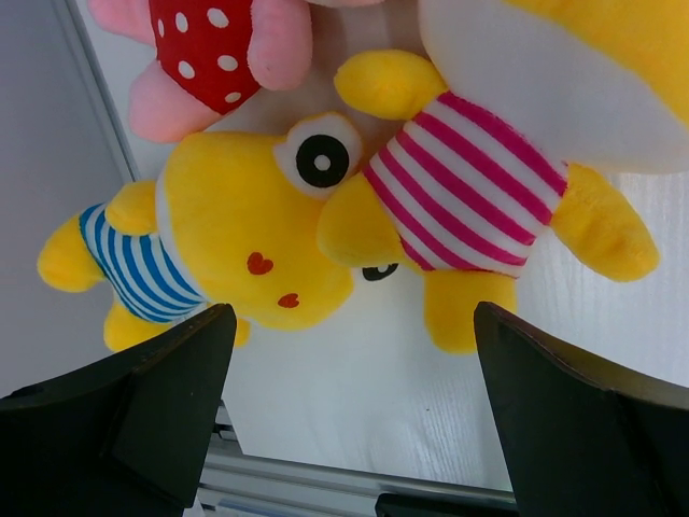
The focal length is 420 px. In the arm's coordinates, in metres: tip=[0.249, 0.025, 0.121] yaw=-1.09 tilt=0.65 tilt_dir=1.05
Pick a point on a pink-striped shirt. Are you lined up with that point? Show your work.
Pink-striped shirt: pixel (469, 193)
Spot straight below the gripper: (424, 235)
Gap right in the picture ~ 0.032 m
Gap up in the picture ~ 0.038 m
Picture right, in the arm's axes = (cos(yaw), sin(yaw)) = (cos(-1.09), sin(-1.09)) = (0.462, -0.887)
Picture up, in the arm's axes = (-sin(yaw), cos(yaw)) = (0.887, 0.462)
Move = gap right * picture right + gap up * picture up = 0.032 * (0.462, -0.887) + 0.038 * (0.887, 0.462) = (0.048, -0.011) m
Target = tip + move = (0.249, 0.025) + (0.048, -0.011) = (0.297, 0.014) m
Length of the move = sqrt(0.048**2 + (-0.011)**2) = 0.049 m
Lined up (within 0.02 m)? 0.049 >= 0.02, so no
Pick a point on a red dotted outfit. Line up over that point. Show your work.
Red dotted outfit: pixel (201, 35)
Spot straight below the gripper: (424, 235)
Gap right in the picture ~ -0.086 m
Gap up in the picture ~ 0.101 m
Picture right, in the arm's axes = (cos(yaw), sin(yaw)) = (cos(-1.09), sin(-1.09)) = (0.462, -0.887)
Picture up, in the arm's axes = (-sin(yaw), cos(yaw)) = (0.887, 0.462)
Move = gap right * picture right + gap up * picture up = -0.086 * (0.462, -0.887) + 0.101 * (0.887, 0.462) = (0.050, 0.123) m
Target = tip + move = (0.249, 0.025) + (0.050, 0.123) = (0.299, 0.148) m
Length of the move = sqrt(0.050**2 + 0.123**2) = 0.133 m
Lined up to begin with (within 0.02 m)? 0.133 >= 0.02, so no
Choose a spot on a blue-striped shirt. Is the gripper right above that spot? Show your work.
Blue-striped shirt: pixel (152, 288)
Spot straight below the gripper: (424, 235)
Gap right in the picture ~ -0.141 m
Gap up in the picture ~ -0.026 m
Picture right, in the arm's axes = (cos(yaw), sin(yaw)) = (cos(-1.09), sin(-1.09)) = (0.462, -0.887)
Picture up, in the arm's axes = (-sin(yaw), cos(yaw)) = (0.887, 0.462)
Move = gap right * picture right + gap up * picture up = -0.141 * (0.462, -0.887) + (-0.026) * (0.887, 0.462) = (-0.088, 0.113) m
Target = tip + move = (0.249, 0.025) + (-0.088, 0.113) = (0.161, 0.138) m
Length of the move = sqrt((-0.088)**2 + 0.113**2) = 0.143 m
Lined up (within 0.02 m)? 0.143 >= 0.02, so no
